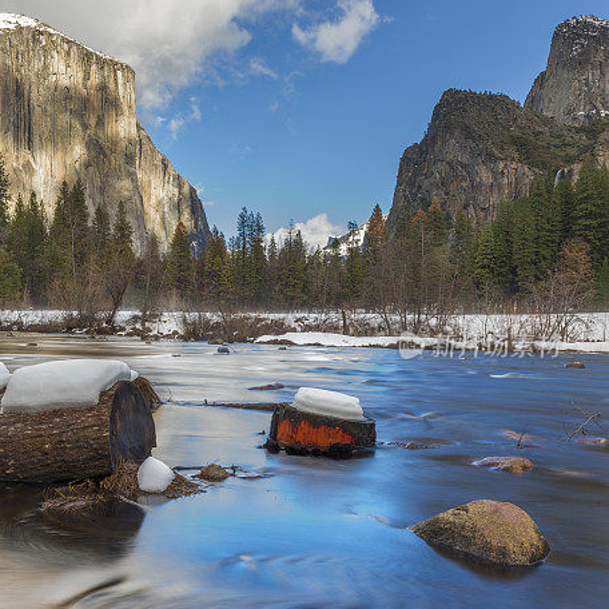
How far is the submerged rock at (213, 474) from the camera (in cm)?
633.6
